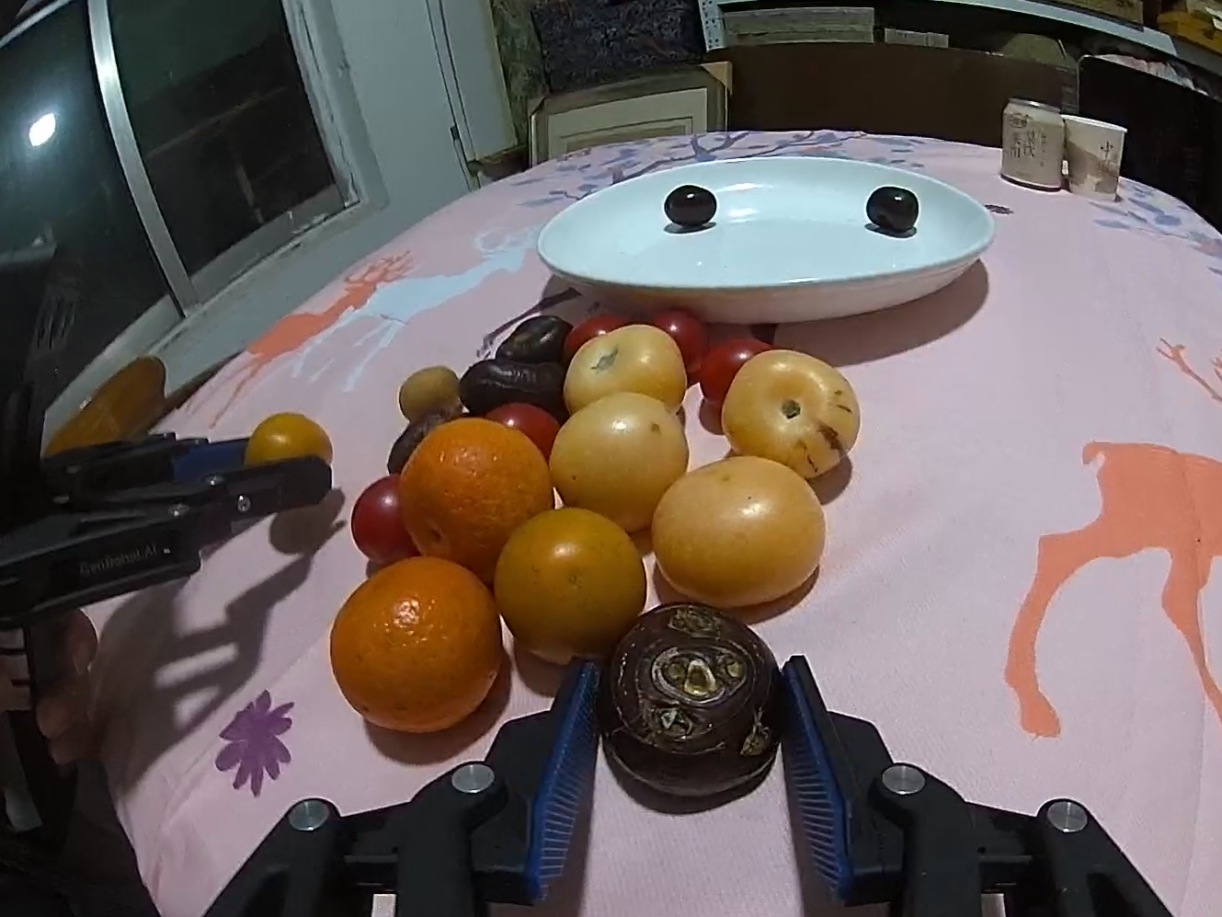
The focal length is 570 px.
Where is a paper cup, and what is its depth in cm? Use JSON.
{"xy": [1092, 145], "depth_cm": 34.3}
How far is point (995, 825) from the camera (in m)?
0.07
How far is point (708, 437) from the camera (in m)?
0.20
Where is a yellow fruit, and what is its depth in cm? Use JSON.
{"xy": [572, 577], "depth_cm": 12.3}
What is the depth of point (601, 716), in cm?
11.1
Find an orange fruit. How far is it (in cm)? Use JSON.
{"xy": [418, 635], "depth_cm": 11.2}
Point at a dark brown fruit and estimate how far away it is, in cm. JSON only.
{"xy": [689, 697], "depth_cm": 10.5}
